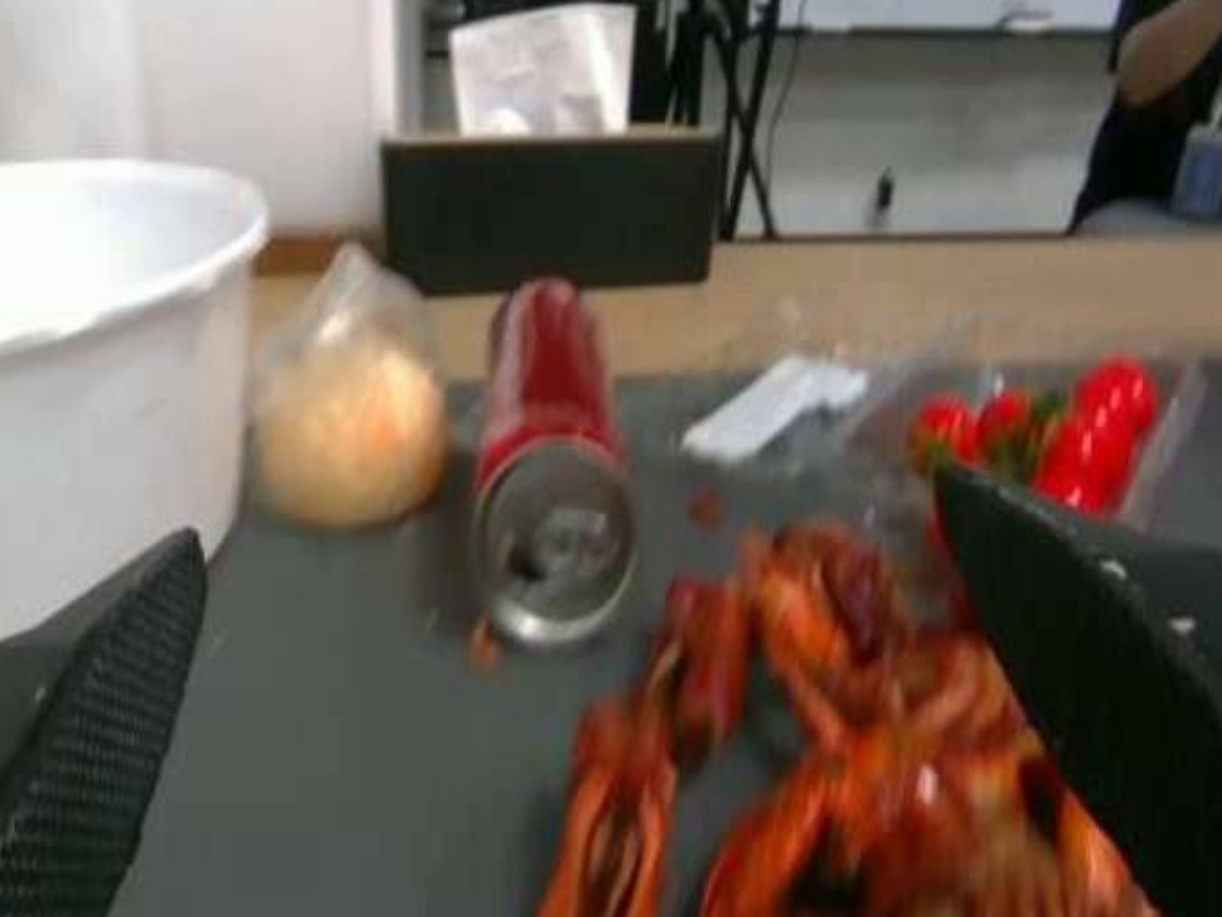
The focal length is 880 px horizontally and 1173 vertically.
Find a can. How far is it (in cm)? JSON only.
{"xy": [555, 467], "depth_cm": 26.6}
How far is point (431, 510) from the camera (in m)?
0.353
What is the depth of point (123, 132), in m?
0.644
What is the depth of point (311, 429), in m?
0.329
